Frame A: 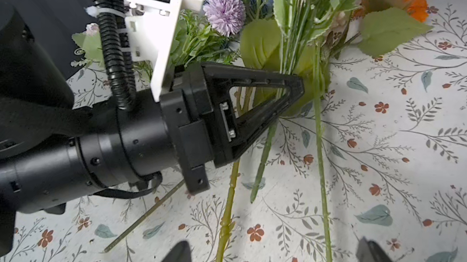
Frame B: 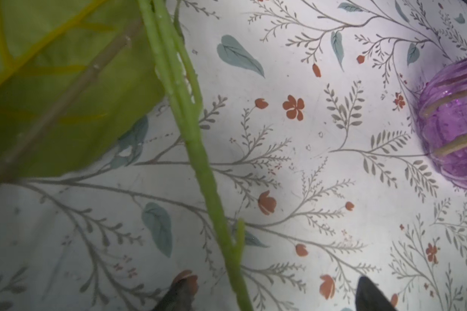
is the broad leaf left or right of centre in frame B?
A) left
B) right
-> A
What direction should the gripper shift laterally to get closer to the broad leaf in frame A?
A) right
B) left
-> A
